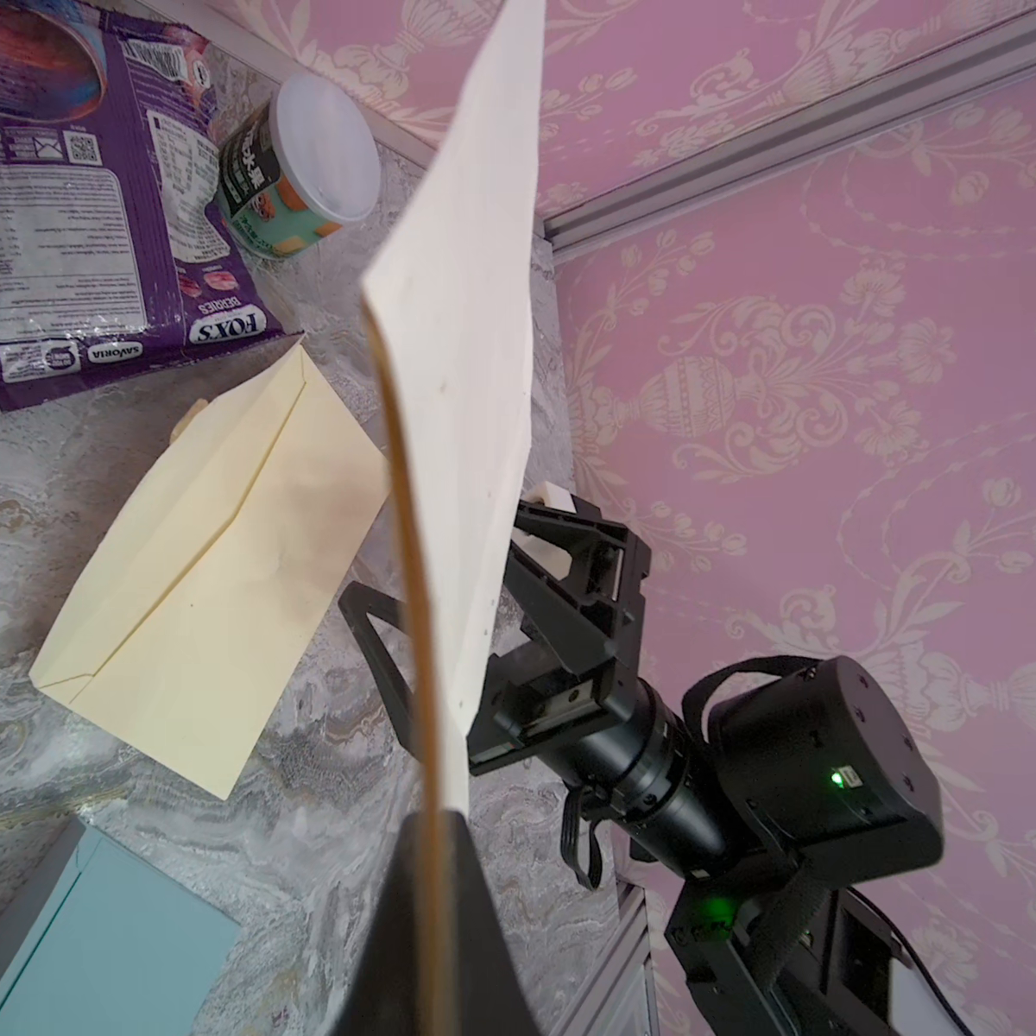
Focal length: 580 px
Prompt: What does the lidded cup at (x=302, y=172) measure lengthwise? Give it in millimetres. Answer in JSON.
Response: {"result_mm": 91}

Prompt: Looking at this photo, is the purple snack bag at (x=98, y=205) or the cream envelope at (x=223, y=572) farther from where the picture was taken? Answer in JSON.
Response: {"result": "cream envelope"}

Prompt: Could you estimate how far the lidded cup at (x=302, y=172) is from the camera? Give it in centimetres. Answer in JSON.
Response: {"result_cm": 28.8}

